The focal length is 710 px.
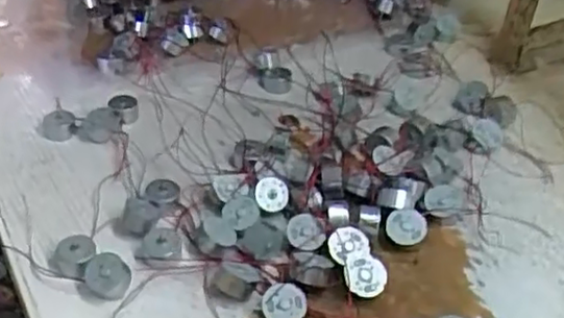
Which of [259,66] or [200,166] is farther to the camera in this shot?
[259,66]

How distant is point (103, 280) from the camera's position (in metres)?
0.389

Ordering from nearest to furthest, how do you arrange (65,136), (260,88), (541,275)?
(541,275), (65,136), (260,88)

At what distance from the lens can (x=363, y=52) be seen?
65.9 centimetres

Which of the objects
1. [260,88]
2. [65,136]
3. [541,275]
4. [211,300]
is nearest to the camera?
[211,300]

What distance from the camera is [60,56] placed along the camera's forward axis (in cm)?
55.9

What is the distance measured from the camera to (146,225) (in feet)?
1.408

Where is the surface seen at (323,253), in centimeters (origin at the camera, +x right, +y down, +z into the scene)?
(2.4, 5.6, 42.8)

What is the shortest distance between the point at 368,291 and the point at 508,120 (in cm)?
22.0

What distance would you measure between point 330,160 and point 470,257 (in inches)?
4.29

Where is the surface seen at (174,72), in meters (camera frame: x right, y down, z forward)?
(-0.092, -0.074, 0.601)

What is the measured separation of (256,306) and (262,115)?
20.4 centimetres

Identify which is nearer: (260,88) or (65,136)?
(65,136)

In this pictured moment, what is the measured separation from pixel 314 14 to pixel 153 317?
0.386 m

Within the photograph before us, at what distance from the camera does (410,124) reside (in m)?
0.522

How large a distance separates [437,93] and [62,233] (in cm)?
32.8

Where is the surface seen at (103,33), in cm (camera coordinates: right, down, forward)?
(-16.3, -11.4, 63.2)

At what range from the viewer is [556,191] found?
51.7cm

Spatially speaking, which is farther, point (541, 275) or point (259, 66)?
point (259, 66)

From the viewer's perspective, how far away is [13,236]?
1.404ft

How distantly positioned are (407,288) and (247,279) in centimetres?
9.4

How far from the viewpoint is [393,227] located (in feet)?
1.464

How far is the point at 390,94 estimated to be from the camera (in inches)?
22.66
